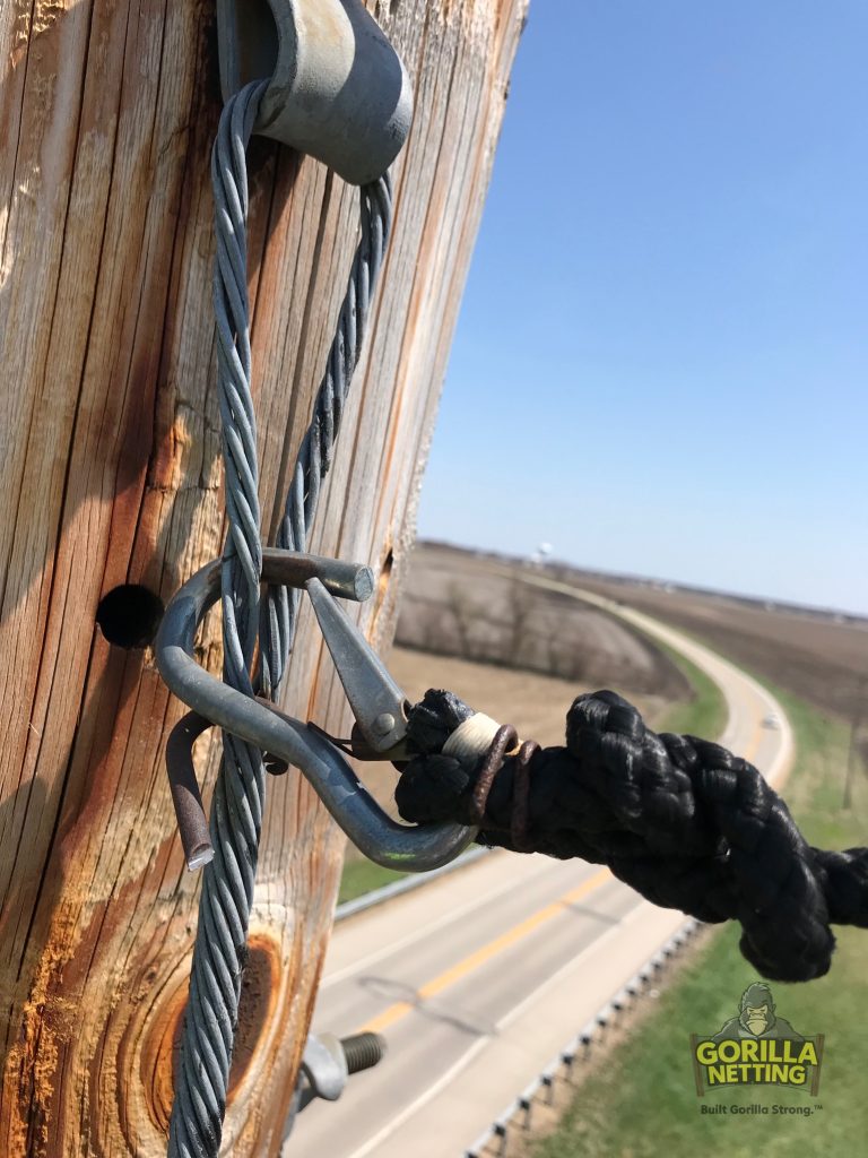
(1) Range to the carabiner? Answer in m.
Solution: 0.247 metres.
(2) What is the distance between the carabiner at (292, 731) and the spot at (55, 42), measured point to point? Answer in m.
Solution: 0.148 metres.
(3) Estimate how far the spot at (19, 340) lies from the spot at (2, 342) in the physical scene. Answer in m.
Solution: 0.003 metres.
